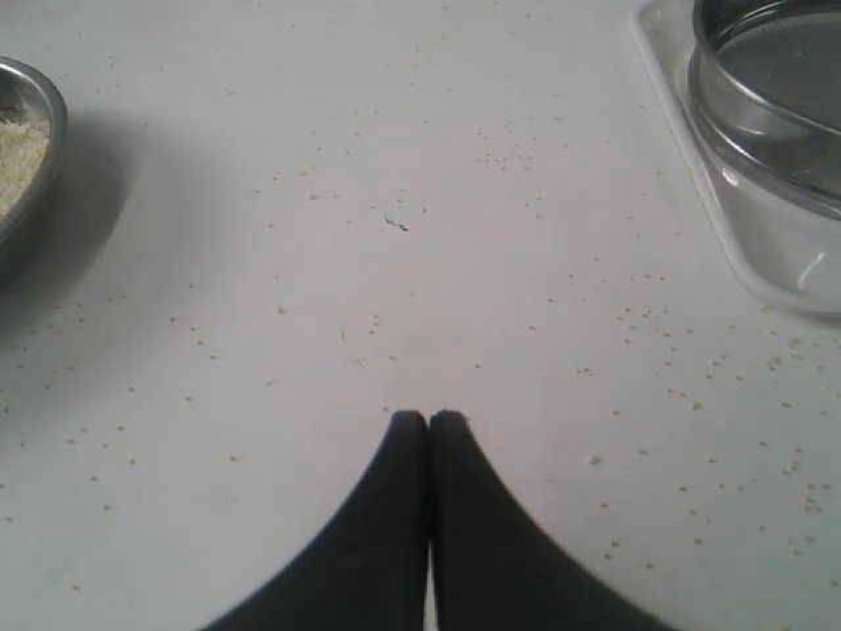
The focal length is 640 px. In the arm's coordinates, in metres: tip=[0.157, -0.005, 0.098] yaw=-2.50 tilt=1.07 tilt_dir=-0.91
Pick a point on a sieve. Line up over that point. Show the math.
Sieve: at (795, 62)
Going straight down, the gripper lands at: (432, 624)
Gap right in the picture ≈ 0.214 m
Gap up in the picture ≈ 0.293 m
Picture right, in the arm's axes = (cos(yaw), sin(yaw)) = (cos(-2.50), sin(-2.50)) = (-0.801, -0.598)
Picture up, in the arm's axes = (-sin(yaw), cos(yaw)) = (0.598, -0.801)
Move = gap right · picture right + gap up · picture up = 0.214 · (-0.801, -0.598) + 0.293 · (0.598, -0.801) = (0.004, -0.363) m
Target = tip + move = (0.157, -0.005) + (0.004, -0.363) = (0.161, -0.368) m
Length of the move = √(0.004² + (-0.363)²) = 0.363 m
Lined up before the move (within 0.02 m)? 0.363 ≥ 0.02, so no
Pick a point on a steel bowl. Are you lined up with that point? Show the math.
Steel bowl: at (30, 97)
Going straight down, the gripper lands at: (432, 624)
Gap right in the picture ≈ -0.221 m
Gap up in the picture ≈ 0.262 m
Picture right, in the arm's axes = (cos(yaw), sin(yaw)) = (cos(-2.50), sin(-2.50)) = (-0.801, -0.598)
Picture up, in the arm's axes = (-sin(yaw), cos(yaw)) = (0.598, -0.801)
Move = gap right · picture right + gap up · picture up = -0.221 · (-0.801, -0.598) + 0.262 · (0.598, -0.801) = (0.334, -0.078) m
Target = tip + move = (0.157, -0.005) + (0.334, -0.078) = (0.491, -0.083) m
Length of the move = √(0.334² + (-0.078)²) = 0.343 m
Lined up (within 0.02 m)? 0.343 ≥ 0.02, so no
